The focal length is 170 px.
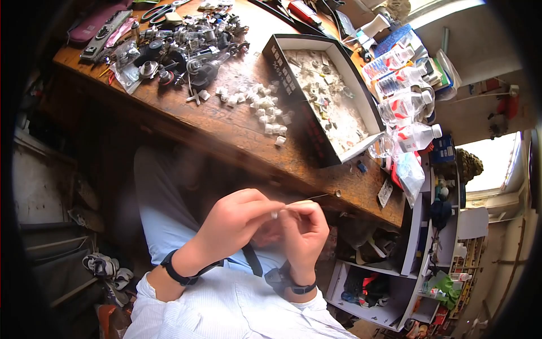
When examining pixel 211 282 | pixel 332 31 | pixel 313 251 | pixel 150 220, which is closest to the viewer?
pixel 313 251

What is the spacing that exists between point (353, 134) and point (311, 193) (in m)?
0.221

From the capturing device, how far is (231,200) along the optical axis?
224 mm

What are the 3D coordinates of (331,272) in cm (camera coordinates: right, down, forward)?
(48.0, 92.8, 133.0)

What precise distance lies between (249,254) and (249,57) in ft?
1.778

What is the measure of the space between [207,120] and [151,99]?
0.384 feet

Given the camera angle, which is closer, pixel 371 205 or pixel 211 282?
pixel 211 282

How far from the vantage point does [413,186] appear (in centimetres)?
47.6

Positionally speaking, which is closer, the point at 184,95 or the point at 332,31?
the point at 184,95

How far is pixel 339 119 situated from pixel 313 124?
0.139 meters

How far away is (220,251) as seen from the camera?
0.205m

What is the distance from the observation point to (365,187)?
17.12 inches

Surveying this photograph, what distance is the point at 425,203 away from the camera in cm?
86.4

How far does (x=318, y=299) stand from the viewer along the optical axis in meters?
0.319

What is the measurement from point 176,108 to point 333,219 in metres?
1.293

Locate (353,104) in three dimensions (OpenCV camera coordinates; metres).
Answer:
(0.224, -0.193, 0.456)

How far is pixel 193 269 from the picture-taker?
0.204 m

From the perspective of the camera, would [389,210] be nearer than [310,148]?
No

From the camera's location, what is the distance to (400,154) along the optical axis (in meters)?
0.447

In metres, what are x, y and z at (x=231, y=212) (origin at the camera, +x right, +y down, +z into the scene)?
(-0.056, 0.052, 0.202)

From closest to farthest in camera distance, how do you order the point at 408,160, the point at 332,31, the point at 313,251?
1. the point at 313,251
2. the point at 408,160
3. the point at 332,31

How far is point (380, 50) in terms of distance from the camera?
0.599 metres

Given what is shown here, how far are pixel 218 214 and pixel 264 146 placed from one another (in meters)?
0.157
